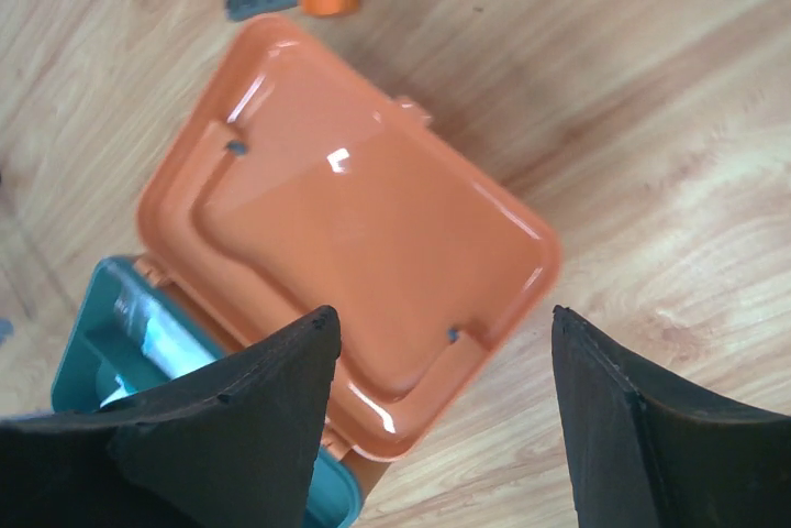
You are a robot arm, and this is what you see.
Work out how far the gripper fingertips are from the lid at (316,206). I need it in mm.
155

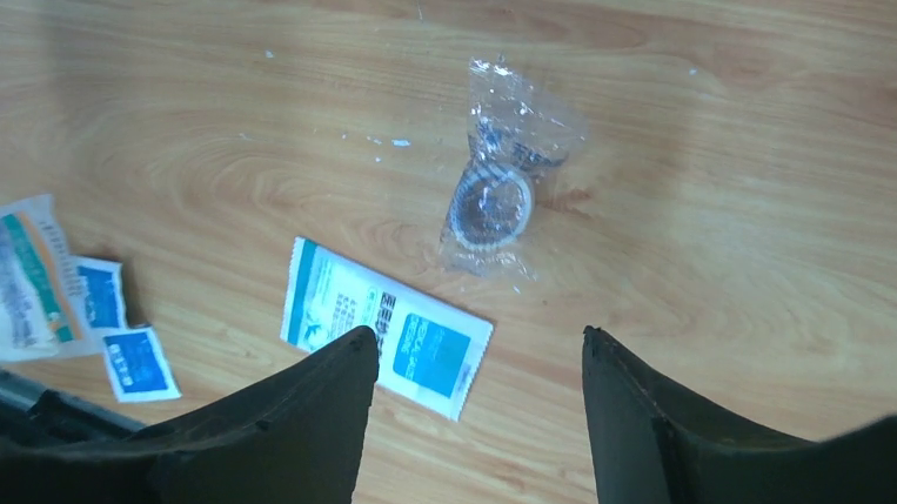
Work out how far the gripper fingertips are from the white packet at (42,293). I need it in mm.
307

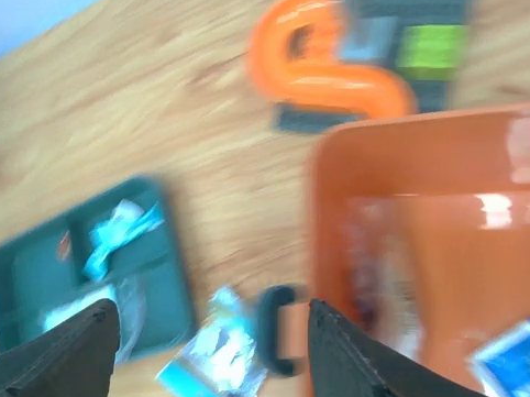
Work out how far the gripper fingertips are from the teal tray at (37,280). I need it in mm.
384

